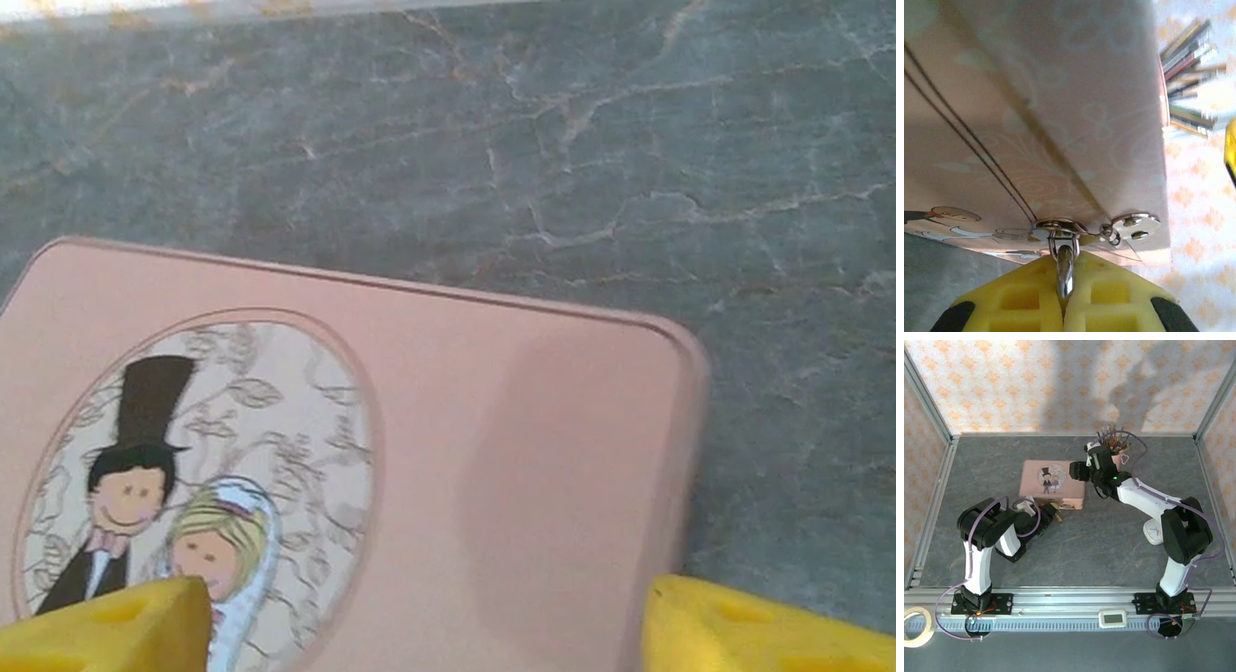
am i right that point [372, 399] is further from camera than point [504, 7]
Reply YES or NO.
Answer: NO
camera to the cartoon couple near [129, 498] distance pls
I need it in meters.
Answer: 0.204
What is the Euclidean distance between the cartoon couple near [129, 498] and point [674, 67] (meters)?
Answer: 0.283
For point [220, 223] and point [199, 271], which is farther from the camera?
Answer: point [220, 223]
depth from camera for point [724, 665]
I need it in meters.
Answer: 0.070
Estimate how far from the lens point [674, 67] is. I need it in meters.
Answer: 0.325
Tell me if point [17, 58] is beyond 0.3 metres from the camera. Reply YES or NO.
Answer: YES
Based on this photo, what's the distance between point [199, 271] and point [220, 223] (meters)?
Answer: 0.141
